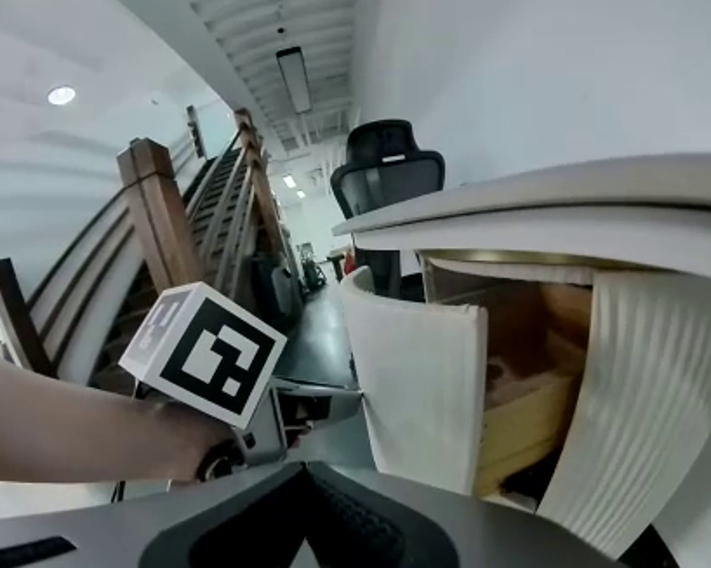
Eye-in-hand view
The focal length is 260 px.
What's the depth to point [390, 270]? approximately 4 ft
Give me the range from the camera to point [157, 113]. approximately 10 ft
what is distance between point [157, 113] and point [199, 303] approximately 16 ft
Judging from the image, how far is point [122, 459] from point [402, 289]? approximately 4 ft
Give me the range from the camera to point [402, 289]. approximately 4 ft
